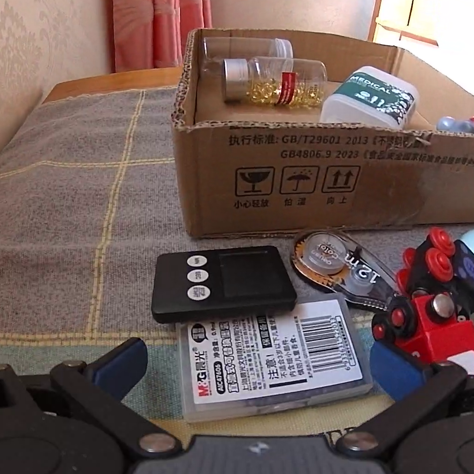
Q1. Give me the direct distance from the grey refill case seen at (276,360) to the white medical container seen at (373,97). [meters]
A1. approx 0.206 m

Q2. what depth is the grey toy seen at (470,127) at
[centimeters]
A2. It's about 17.7 cm away.

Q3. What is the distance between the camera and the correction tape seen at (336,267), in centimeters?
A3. Around 18.8 cm.

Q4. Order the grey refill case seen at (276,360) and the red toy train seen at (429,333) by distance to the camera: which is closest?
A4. The red toy train, it seems.

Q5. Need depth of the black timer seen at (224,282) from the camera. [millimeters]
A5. 172 mm, roughly.

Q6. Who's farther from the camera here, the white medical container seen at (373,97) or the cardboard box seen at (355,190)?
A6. I'd go with the white medical container.

